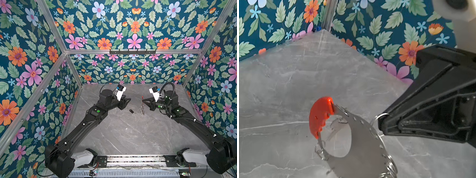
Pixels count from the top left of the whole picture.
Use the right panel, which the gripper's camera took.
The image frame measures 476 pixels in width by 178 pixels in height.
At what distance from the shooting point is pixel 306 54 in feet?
2.168

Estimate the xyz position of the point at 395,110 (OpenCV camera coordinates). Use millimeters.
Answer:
(30, 18, 178)

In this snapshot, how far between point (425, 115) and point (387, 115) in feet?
0.127

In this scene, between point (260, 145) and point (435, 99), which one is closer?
point (435, 99)

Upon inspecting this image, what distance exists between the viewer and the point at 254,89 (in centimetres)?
47.2

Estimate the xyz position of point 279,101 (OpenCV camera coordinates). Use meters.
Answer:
(-0.212, 0.031, 0.479)

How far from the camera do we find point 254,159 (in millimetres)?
356

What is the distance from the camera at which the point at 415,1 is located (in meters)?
0.683

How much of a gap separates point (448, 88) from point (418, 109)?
0.026 metres

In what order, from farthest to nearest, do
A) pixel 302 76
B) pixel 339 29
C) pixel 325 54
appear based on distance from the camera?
pixel 339 29 > pixel 325 54 > pixel 302 76

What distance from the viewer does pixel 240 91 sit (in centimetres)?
44.9

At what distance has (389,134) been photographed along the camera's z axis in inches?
7.06

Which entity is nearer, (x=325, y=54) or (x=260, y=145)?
(x=260, y=145)

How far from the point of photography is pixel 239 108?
1.368ft

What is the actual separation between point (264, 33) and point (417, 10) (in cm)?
51.0

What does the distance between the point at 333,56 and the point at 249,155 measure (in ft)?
1.462

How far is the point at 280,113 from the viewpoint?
455 mm

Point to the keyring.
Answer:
[365,164]
